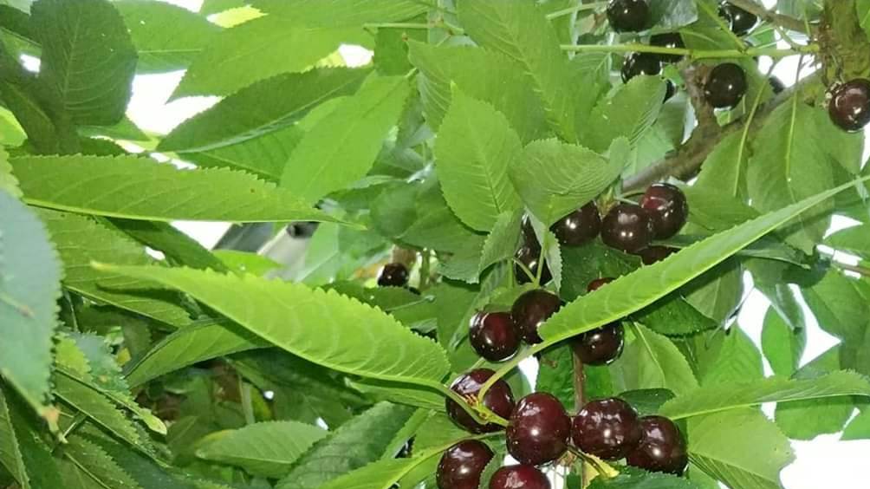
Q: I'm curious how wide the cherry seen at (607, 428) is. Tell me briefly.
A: About 1.0 inches, judging by the image.
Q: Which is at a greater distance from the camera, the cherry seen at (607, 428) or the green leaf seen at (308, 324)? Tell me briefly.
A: The cherry is the more distant one.
